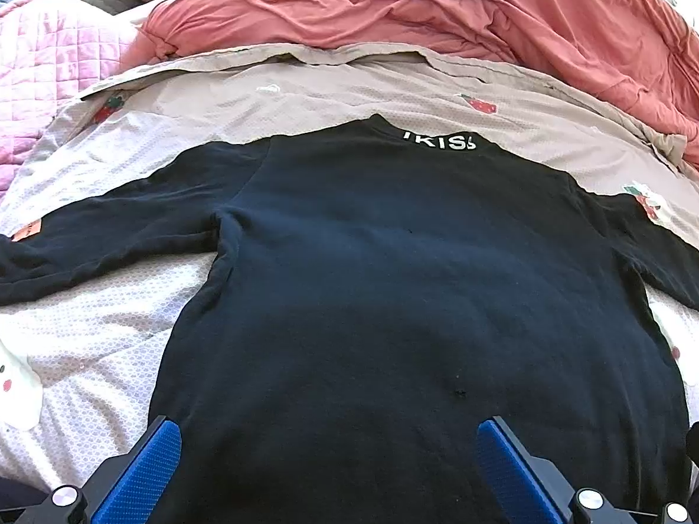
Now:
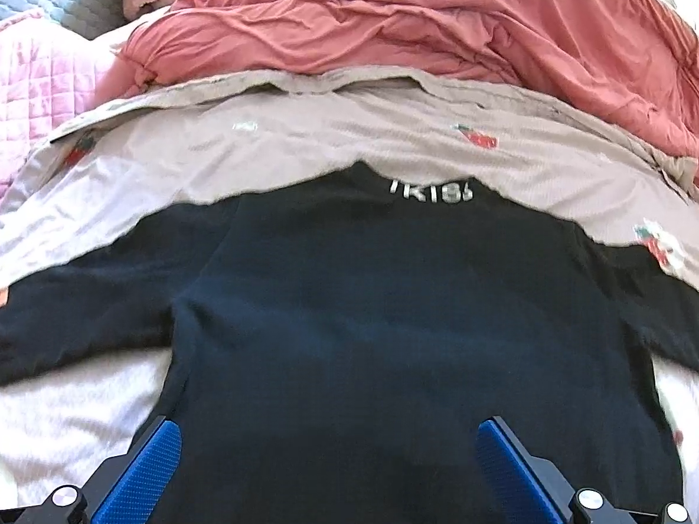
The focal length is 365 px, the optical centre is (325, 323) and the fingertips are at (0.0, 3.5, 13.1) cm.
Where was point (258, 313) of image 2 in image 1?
[293, 221]
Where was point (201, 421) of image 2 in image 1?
[244, 301]
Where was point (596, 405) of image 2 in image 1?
[595, 312]
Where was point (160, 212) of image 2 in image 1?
[197, 148]
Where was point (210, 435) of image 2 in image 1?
[251, 314]
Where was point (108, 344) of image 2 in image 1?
[152, 249]
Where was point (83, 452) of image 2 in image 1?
[121, 343]
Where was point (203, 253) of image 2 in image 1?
[240, 178]
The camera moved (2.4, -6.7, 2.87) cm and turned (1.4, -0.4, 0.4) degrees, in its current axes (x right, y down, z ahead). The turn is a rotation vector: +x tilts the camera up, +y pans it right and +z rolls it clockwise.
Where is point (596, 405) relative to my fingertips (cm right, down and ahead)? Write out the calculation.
In image 1: (595, 312)
Lens distortion: too large to triangulate
Depth by eye: about 21.5 cm
Right of the camera: about 20.6 cm
Down from the camera: about 6.3 cm
Offset = (right, down, depth) - fingertips = (20.6, 6.3, 21.5) - (0.0, 3.5, 13.1) = (20.6, 2.8, 8.4) cm
Is that point where the fingertips would close? no
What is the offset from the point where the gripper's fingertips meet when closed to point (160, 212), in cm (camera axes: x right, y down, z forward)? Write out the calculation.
In image 1: (197, 148)
Lens distortion: too large to triangulate
Depth by eye: about 30.4 cm
Right of the camera: about -15.3 cm
Down from the camera: about -10.3 cm
Offset = (right, down, depth) - fingertips = (-15.3, -10.3, 30.4) - (0.0, 3.5, 13.1) = (-15.3, -13.8, 17.3) cm
Is that point where the fingertips would close? no
